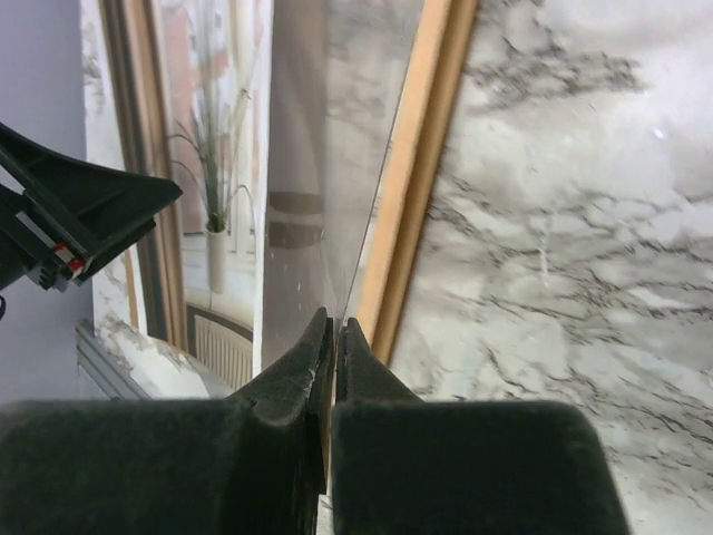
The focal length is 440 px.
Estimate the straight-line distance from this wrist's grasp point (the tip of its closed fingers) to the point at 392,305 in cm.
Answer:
10.2

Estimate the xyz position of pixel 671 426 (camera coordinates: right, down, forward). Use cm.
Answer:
(12.8, 6.4, 17.8)

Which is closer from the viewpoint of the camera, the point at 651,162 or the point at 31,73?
the point at 651,162

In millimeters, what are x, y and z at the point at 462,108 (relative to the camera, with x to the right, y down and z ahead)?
(50, -79, 212)

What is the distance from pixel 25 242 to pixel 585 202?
0.307m

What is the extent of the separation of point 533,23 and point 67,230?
10.62 inches

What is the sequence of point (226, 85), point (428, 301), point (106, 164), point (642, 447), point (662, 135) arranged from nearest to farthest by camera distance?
point (662, 135)
point (642, 447)
point (428, 301)
point (226, 85)
point (106, 164)

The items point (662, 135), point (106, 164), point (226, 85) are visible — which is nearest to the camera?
point (662, 135)

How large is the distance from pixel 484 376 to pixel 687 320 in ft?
0.309

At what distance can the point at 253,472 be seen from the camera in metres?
0.046

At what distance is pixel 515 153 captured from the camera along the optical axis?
0.200 meters

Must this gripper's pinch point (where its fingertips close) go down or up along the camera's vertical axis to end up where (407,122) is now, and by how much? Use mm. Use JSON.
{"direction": "up", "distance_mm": 91}

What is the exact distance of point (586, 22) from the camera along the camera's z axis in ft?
0.570

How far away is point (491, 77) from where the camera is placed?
201 millimetres

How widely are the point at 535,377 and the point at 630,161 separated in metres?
0.105

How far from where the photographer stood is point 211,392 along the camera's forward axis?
414mm

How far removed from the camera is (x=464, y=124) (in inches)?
8.39

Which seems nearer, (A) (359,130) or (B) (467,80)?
(B) (467,80)

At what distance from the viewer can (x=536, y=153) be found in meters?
0.194

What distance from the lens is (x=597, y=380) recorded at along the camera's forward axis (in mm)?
193

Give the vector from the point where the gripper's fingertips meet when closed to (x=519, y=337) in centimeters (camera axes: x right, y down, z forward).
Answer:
(8.4, 1.3, 6.4)

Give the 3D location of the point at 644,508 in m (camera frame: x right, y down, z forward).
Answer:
(0.125, 0.104, 0.189)

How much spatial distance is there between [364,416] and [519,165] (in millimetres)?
191

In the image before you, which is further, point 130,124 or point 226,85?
point 130,124

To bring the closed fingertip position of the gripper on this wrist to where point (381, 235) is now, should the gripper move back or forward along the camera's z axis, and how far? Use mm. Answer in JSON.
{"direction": "forward", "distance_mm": 82}

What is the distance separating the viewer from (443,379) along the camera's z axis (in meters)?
0.245

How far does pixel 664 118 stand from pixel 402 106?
0.108 metres
